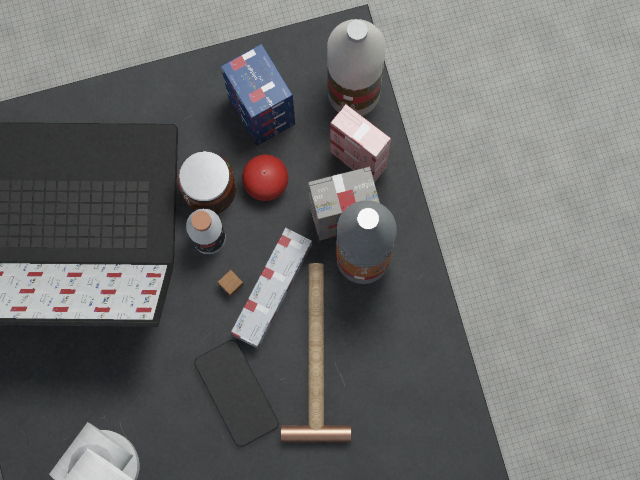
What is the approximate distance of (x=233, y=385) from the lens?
229.9 centimetres

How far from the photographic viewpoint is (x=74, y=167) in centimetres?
236.5

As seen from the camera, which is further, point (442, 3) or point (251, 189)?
point (442, 3)

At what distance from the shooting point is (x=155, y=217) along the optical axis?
92.45 inches

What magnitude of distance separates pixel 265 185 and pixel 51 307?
1.286 ft

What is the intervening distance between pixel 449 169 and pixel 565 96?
0.997 feet

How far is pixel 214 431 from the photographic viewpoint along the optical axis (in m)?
2.29

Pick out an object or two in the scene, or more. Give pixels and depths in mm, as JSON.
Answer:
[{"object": "bottle", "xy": [206, 231], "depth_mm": 2230}, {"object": "box", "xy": [338, 198], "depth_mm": 2185}]

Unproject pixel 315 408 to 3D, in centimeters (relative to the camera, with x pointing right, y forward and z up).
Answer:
(-0.7, 227.4, -26.7)

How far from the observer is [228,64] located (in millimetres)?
2231

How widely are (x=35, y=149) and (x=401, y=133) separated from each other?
60.5cm

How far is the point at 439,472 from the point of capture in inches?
89.73

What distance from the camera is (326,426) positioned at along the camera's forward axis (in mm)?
2274

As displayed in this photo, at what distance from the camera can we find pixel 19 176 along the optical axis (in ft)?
7.75

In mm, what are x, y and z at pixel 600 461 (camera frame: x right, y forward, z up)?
(584, 2991, -461)

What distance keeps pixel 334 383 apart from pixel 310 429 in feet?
0.29

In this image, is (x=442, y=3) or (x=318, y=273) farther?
(x=442, y=3)

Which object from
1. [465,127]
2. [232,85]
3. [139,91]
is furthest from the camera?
[465,127]
